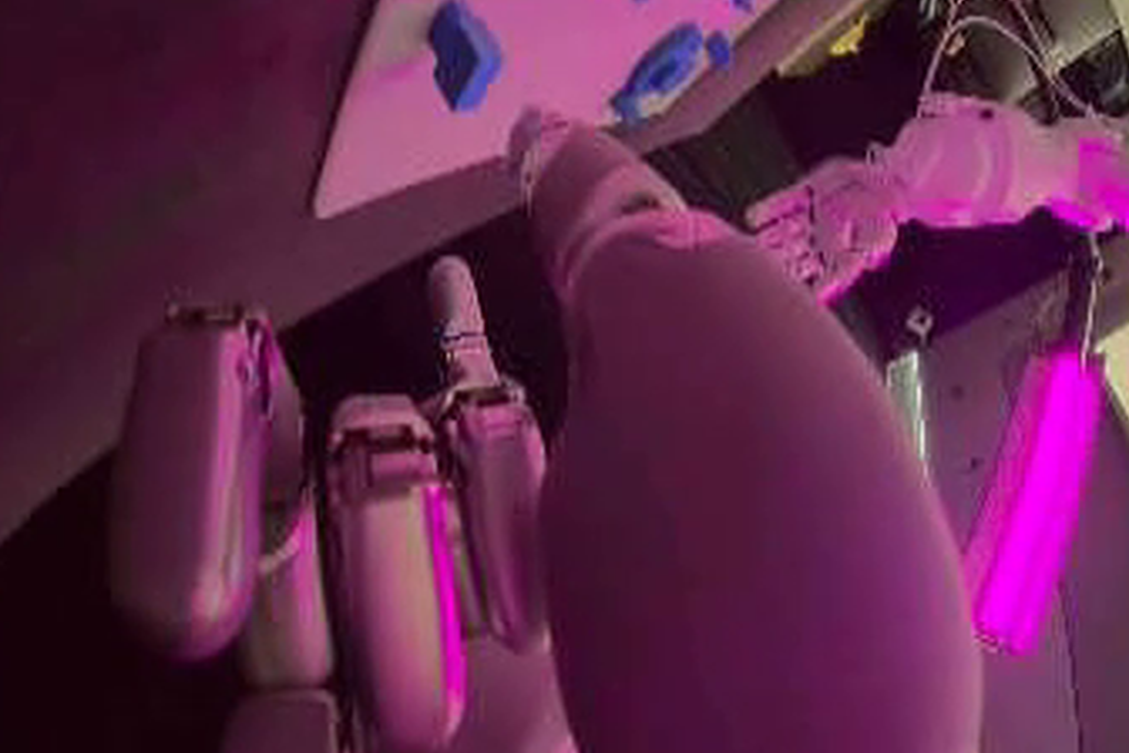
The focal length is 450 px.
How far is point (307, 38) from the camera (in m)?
0.11
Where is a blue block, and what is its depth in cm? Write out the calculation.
Position in the image: (468, 58)
Endpoints: (439, 8), (483, 95)
Size in the image = √((483 - 439)² + (95 - 8)²) = 97 px
Actual size ≈ 2.9 cm
Distance from the camera = focal length · actual size / size in the image = 450 · 2.9 / 97 = 13.5 cm
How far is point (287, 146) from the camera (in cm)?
13.9
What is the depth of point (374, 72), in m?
0.14
